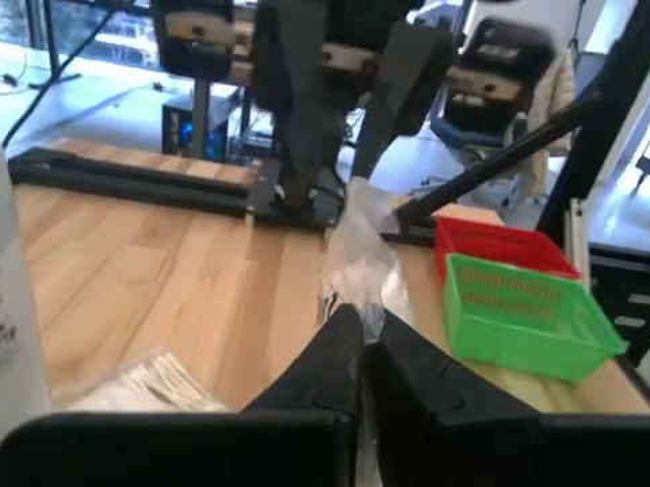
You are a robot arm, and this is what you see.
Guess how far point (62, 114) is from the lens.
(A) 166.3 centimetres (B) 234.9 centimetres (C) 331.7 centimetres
(C)
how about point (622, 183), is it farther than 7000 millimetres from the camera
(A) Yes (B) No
(B)
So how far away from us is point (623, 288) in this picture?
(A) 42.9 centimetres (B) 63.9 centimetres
(B)
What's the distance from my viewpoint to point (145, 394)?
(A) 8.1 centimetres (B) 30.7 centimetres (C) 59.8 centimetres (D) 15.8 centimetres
(B)
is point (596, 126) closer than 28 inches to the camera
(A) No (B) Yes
(B)
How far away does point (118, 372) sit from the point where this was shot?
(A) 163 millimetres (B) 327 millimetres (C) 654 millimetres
(B)
